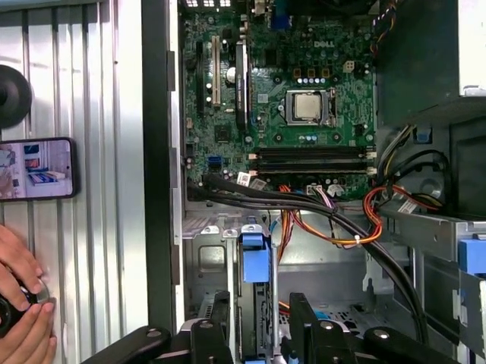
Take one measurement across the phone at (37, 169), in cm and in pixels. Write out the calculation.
Real size ≈ 7.8 cm
Opposite edges: (36, 139), (39, 199)
Apparent size = √((39 - 36)² + (199 - 139)²) = 60 px
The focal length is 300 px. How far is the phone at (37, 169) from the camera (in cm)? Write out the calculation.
Depth = focal length · real size / apparent size = 300 · 7.8 / 60 = 39.0 cm
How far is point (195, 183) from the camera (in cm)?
38.0
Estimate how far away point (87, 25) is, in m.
0.396
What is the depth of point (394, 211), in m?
0.331
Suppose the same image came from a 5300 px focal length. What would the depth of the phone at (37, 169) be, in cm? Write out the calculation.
Depth = focal length · real size / apparent size = 5300 · 7.8 / 60 = 689.0 cm
